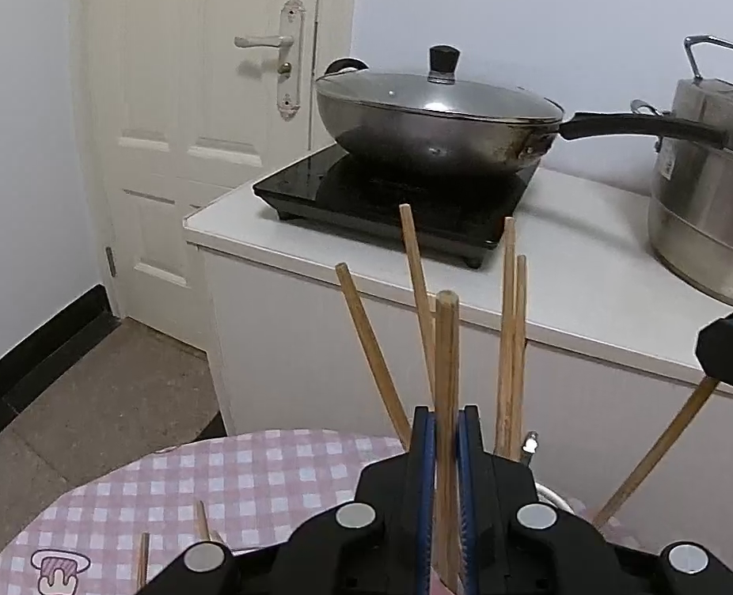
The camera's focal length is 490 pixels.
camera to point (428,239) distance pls 0.47 m
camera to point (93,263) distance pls 1.57 m
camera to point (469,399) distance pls 0.49 m
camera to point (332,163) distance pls 0.61 m
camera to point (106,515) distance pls 0.31 m
